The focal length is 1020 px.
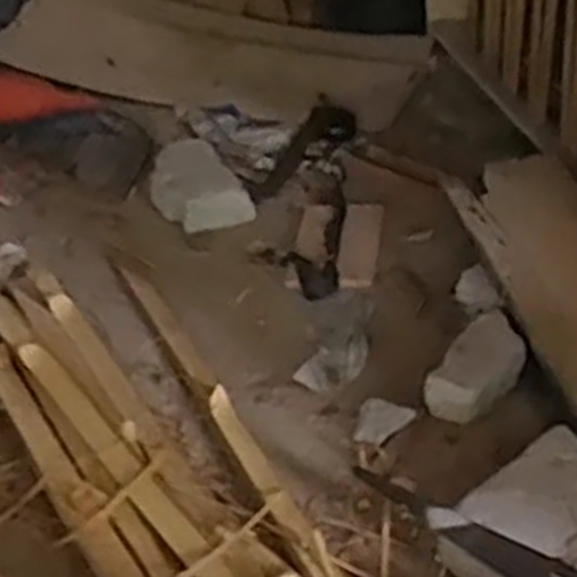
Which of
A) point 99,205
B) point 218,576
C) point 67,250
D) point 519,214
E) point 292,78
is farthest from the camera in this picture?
point 292,78

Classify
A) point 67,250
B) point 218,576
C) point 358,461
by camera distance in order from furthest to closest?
point 67,250 → point 358,461 → point 218,576

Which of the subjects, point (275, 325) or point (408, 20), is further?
point (408, 20)

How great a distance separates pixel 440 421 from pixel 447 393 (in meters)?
0.035

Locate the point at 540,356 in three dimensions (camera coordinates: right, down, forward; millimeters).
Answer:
(294, 80, 1182)

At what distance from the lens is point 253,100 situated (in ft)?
6.499

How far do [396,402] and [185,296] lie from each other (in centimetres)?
37.7

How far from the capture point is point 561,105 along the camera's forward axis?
1.363 metres

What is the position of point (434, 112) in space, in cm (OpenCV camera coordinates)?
(24.7, -29.9, 170.7)

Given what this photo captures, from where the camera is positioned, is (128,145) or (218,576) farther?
(128,145)

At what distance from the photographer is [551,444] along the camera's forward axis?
107.4 centimetres

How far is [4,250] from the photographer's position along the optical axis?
164.4 centimetres

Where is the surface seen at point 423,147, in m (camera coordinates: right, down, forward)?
(0.227, -0.236, 1.695)

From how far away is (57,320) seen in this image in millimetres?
1442

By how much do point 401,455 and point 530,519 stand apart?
0.679 feet

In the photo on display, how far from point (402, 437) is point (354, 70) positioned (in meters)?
0.942

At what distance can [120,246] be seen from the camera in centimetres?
159.4

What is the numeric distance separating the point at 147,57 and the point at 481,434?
3.995 feet

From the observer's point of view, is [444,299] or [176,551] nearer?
[176,551]

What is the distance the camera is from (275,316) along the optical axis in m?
1.386

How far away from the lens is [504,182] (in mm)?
1364

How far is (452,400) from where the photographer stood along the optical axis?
1.184 m

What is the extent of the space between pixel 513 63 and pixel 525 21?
3.75 inches
